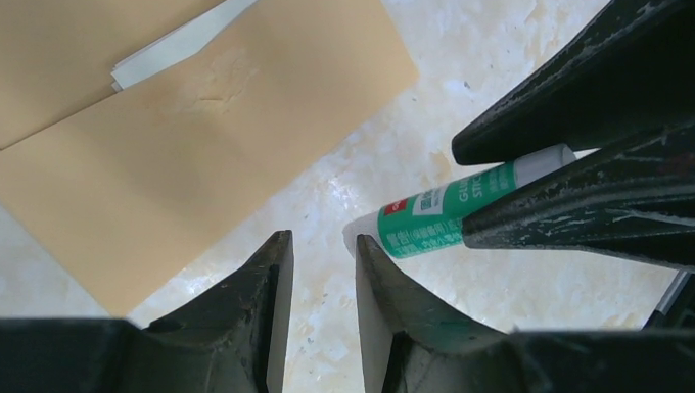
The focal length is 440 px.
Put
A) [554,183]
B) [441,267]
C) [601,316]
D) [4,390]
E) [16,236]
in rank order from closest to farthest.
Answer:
[4,390]
[554,183]
[16,236]
[441,267]
[601,316]

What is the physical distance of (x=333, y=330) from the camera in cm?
26.9

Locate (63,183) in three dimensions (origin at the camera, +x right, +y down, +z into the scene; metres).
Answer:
(-0.130, -0.006, 0.194)

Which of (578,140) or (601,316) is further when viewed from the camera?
(601,316)

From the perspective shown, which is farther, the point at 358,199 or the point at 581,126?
the point at 358,199

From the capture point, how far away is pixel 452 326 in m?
0.076

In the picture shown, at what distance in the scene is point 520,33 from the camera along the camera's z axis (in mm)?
318

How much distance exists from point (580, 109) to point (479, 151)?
0.026 meters

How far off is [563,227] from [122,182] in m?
0.188

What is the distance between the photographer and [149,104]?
0.207m

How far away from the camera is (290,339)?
25.6 cm

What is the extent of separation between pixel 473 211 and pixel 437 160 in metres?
0.181

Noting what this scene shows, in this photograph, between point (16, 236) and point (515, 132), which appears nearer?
point (515, 132)

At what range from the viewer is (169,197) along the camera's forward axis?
0.217 meters

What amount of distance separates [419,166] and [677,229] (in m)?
0.187

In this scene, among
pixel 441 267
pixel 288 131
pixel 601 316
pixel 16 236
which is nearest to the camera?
pixel 16 236

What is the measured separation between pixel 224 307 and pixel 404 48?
228 mm

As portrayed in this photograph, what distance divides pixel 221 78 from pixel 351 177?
0.306ft

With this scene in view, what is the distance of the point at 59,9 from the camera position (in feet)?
0.611

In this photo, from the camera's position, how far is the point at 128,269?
211 millimetres

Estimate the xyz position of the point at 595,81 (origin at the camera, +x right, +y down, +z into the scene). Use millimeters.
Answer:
(52, -24, 95)

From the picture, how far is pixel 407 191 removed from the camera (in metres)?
0.285

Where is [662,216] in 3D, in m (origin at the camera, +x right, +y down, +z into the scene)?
(0.063, 0.004, 0.092)
